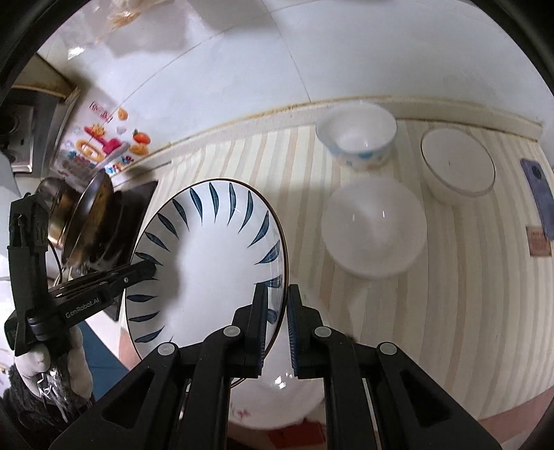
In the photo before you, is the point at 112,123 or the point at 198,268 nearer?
the point at 198,268

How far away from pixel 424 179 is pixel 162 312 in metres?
0.367

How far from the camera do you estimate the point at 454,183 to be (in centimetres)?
22.0

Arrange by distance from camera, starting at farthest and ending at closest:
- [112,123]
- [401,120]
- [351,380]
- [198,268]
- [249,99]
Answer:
[112,123] → [249,99] → [401,120] → [198,268] → [351,380]

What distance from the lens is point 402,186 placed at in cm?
20.3

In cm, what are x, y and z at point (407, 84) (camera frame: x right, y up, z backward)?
(21.7, 24.4, -23.3)

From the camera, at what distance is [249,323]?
8.6 cm

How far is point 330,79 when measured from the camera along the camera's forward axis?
10.73 inches

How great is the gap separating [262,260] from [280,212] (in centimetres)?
18.0

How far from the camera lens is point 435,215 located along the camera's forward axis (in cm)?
22.2

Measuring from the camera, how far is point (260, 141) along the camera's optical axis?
40.2cm

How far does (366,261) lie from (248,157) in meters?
0.297

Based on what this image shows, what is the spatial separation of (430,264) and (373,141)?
20.8cm

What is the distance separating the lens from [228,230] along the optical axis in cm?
16.9

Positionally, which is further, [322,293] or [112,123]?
[112,123]

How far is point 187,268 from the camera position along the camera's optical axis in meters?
0.187

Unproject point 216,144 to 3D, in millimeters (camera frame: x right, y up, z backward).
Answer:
(-136, 208, -451)

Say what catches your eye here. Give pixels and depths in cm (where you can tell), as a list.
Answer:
- rimmed white bowl (456, 162)
- pan (86, 215)
- dark phone (540, 193)
- plain white bowl (374, 228): 24.7 cm
